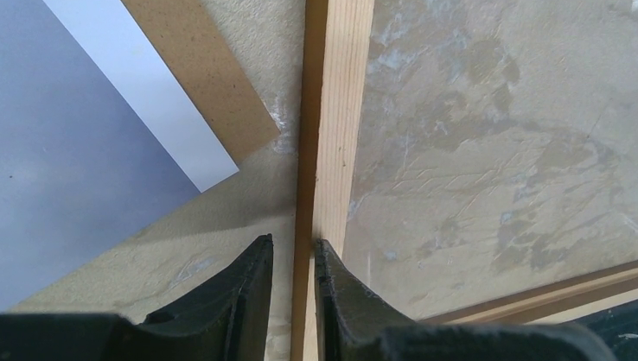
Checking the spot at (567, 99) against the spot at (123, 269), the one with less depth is the spot at (123, 269).
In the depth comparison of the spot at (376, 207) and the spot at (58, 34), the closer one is the spot at (58, 34).
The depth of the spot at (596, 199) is 24.2 centimetres.
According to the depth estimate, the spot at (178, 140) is 12.4 centimetres from the camera.
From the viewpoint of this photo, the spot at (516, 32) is 15.5 centimetres away.
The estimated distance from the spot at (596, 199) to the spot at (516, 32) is 15.1 centimetres.
